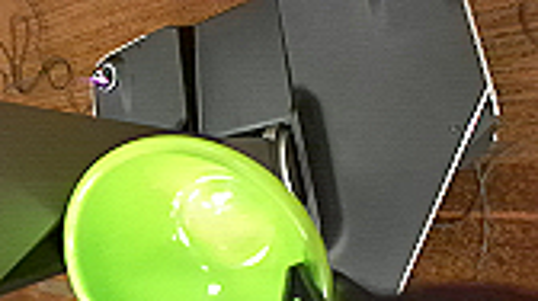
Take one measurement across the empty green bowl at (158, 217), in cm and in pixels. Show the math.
True span ≈ 9.9 cm
Edges: (65, 217), (309, 217)
Span in pixels = 309 - 65 = 244 px
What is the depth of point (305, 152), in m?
0.36
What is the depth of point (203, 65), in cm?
53.4
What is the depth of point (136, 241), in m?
0.14
